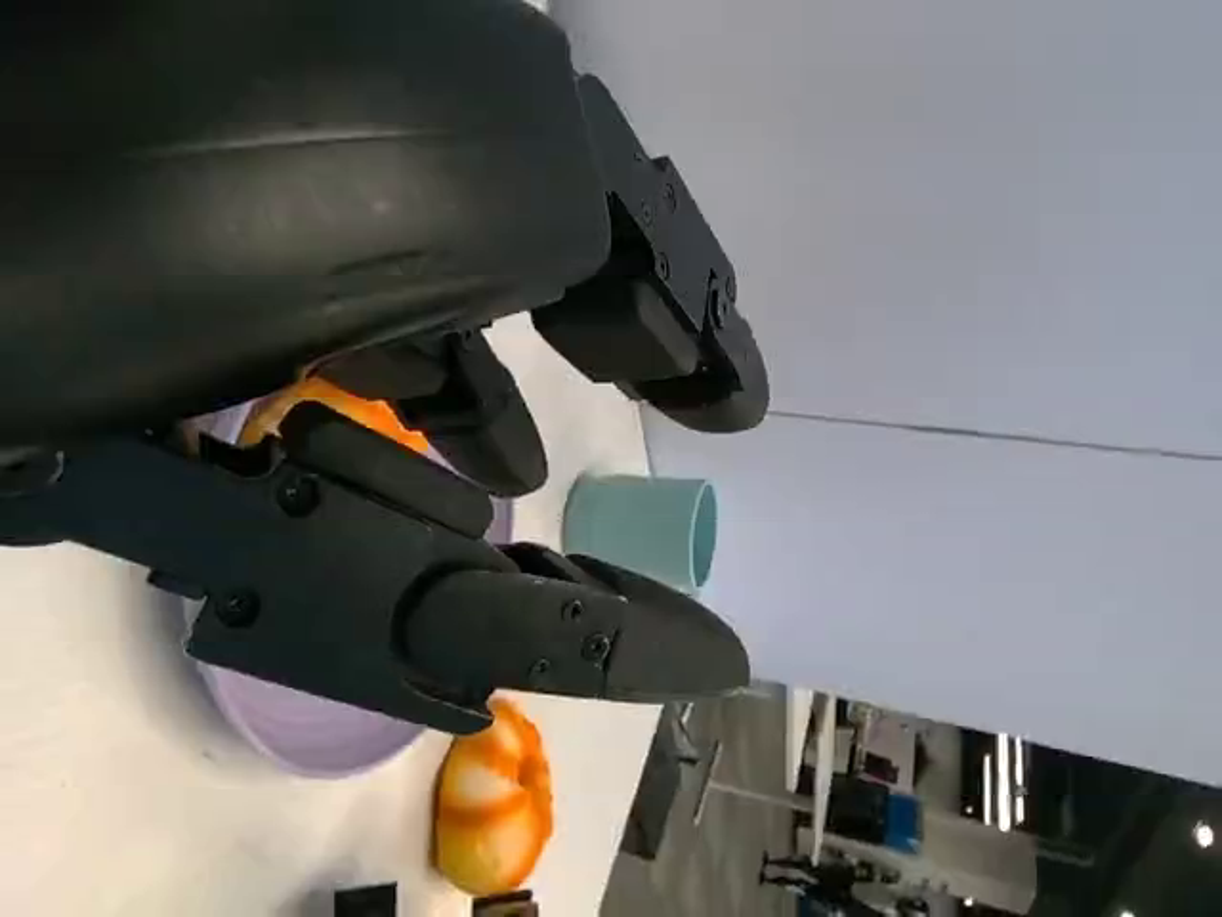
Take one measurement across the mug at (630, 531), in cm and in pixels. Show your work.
True size ≈ 11.2 cm
Opposite edges: (561, 525), (715, 539)
Size in the image = √((715 − 561)² + (539 − 525)²) = 155 px
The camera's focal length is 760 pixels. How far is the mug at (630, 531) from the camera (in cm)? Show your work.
Distance = focal length × true size ÷ size in the image = 760 × 11.2 ÷ 155 = 54.9 cm
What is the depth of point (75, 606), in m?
0.220
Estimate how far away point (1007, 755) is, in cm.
378.5
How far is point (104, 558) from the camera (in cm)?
22.8
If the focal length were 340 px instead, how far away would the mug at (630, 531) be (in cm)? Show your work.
Distance = focal length × true size ÷ size in the image = 340 × 11.2 ÷ 155 = 24.6 cm
